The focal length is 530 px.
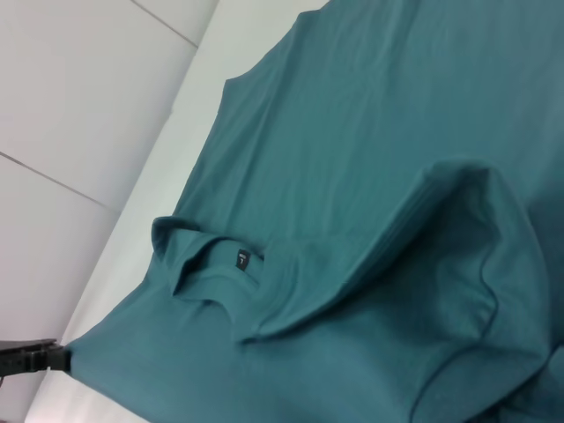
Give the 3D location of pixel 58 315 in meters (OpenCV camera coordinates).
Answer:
(-0.400, 0.176, 0.946)

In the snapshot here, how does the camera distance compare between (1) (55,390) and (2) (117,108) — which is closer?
(1) (55,390)

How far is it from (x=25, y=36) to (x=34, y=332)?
52.6 cm

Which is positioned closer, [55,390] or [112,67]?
[55,390]

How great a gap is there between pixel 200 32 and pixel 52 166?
44.0 centimetres

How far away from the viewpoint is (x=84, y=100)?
1015 mm

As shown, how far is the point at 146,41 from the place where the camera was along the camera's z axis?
1.100 m

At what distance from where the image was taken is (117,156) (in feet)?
3.404

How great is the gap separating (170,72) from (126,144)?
0.188 m

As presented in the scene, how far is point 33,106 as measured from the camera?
96.3 centimetres

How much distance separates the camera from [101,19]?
105.2 cm

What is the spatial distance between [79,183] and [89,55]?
0.252m

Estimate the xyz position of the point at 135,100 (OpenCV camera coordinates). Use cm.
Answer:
(-30.2, -22.8, 107.2)

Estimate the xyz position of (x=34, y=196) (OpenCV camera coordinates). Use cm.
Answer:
(-44.3, -3.4, 94.9)

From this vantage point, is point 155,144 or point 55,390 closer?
point 55,390

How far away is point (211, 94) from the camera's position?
86.8cm

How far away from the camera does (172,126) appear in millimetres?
1014

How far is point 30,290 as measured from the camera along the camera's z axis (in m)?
0.926

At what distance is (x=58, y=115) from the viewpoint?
38.78 inches

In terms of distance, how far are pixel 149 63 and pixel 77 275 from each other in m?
0.447

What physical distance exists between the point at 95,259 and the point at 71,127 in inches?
9.79
